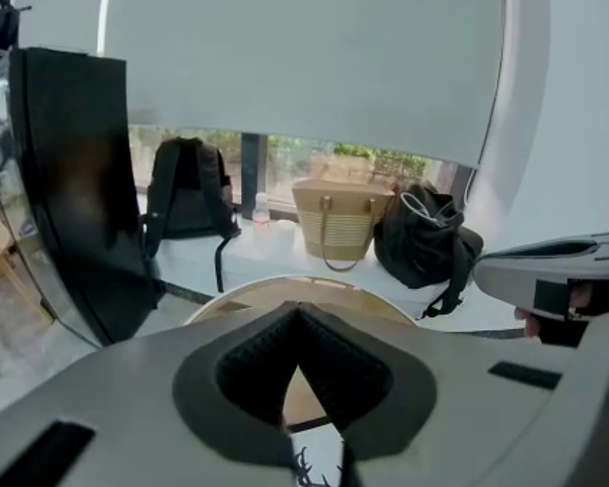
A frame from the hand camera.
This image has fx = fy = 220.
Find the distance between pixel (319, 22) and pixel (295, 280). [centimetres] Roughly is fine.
82 cm
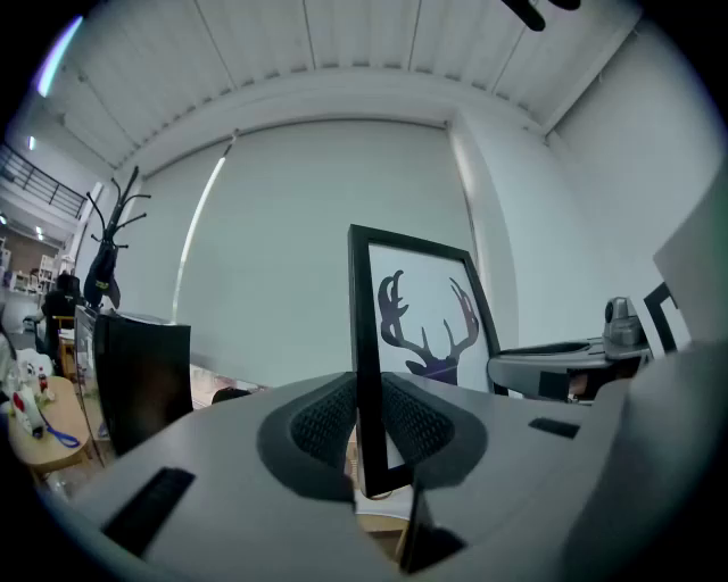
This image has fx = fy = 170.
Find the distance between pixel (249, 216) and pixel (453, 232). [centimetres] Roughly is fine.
113 cm
